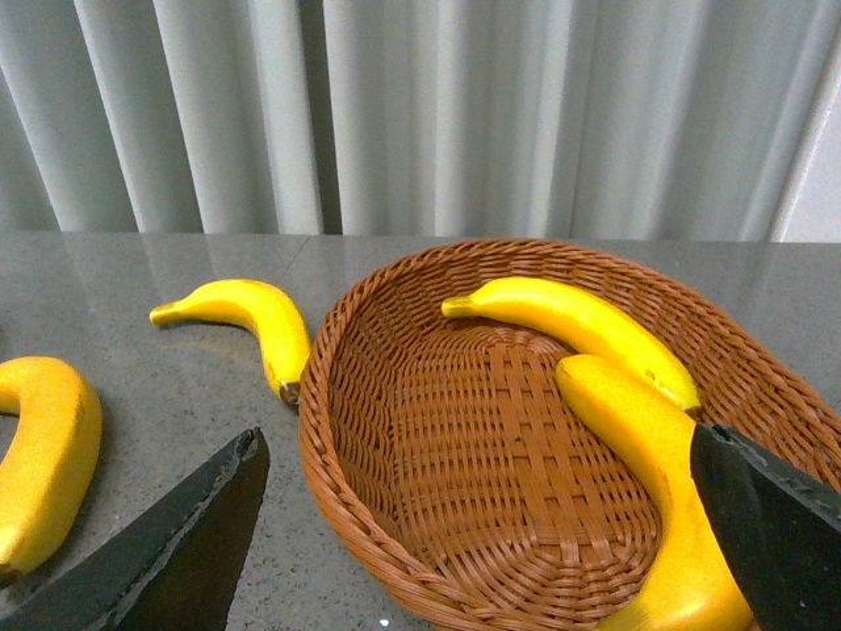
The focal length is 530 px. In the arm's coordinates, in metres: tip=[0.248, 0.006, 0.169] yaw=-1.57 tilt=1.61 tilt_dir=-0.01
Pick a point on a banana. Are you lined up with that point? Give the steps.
Banana: pixel (690, 592)
Spot straight below the gripper: below the picture
Offset right in the picture ~ 0.084 m
Offset up in the picture ~ 0.039 m
Picture right, in the arm's axes = (cos(yaw), sin(yaw)) = (cos(-1.57), sin(-1.57)) = (0.001, -1.000)
Picture up, in the arm's axes = (-sin(yaw), cos(yaw)) = (1.000, 0.001)
Move = offset right * picture right + offset up * picture up = 0.084 * (0.001, -1.000) + 0.039 * (1.000, 0.001) = (0.039, -0.084) m
Target = tip + move = (0.248, 0.006) + (0.039, -0.084) = (0.287, -0.078) m
Distance to move = sqrt(0.039**2 + (-0.084)**2) = 0.093 m
Lined up (within 0.02 m)? 0.093 >= 0.02, so no
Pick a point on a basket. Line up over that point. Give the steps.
Basket: pixel (454, 472)
Spot straight below the gripper: below the picture
Offset right in the picture ~ 0.006 m
Offset up in the picture ~ 0.136 m
Picture right, in the arm's axes = (cos(yaw), sin(yaw)) = (cos(-1.57), sin(-1.57)) = (0.001, -1.000)
Picture up, in the arm's axes = (-sin(yaw), cos(yaw)) = (1.000, 0.001)
Move = offset right * picture right + offset up * picture up = 0.006 * (0.001, -1.000) + 0.136 * (1.000, 0.001) = (0.136, -0.006) m
Target = tip + move = (0.248, 0.006) + (0.136, -0.006) = (0.384, 0.000) m
Distance to move = sqrt(0.136**2 + (-0.006)**2) = 0.136 m
Already lined up (within 0.02 m)? 0.136 >= 0.02, so no
